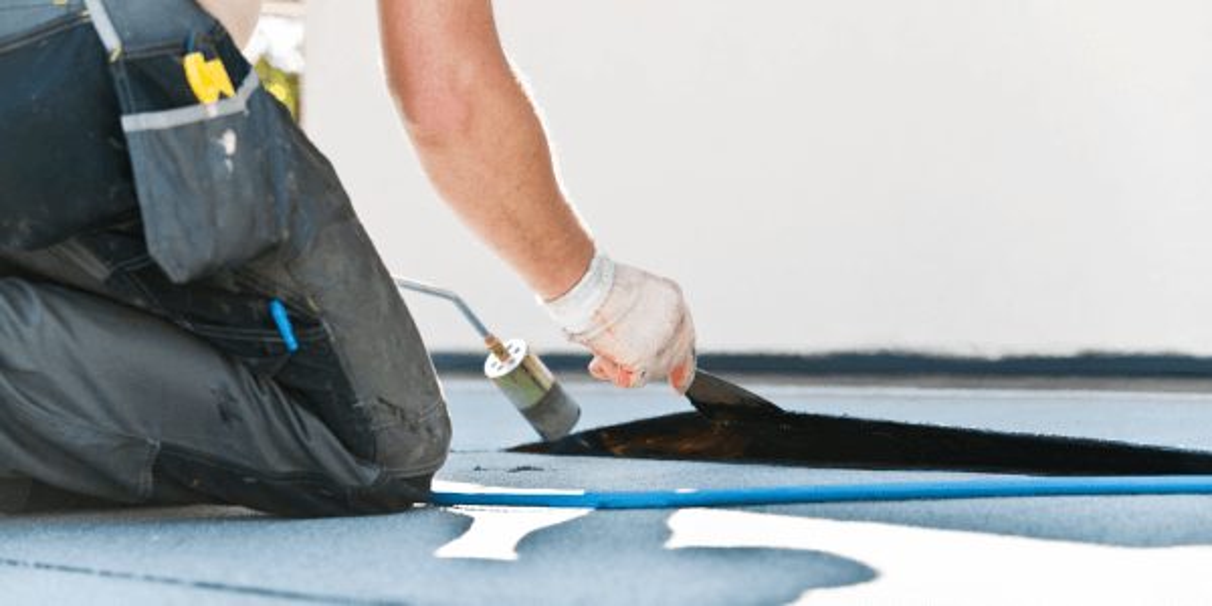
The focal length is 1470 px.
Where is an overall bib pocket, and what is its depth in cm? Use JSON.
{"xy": [211, 164], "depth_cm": 107.5}
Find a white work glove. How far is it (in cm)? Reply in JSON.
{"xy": [629, 326], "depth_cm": 131.7}
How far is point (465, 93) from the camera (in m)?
1.190
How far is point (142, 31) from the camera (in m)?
1.074
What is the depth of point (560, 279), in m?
1.282
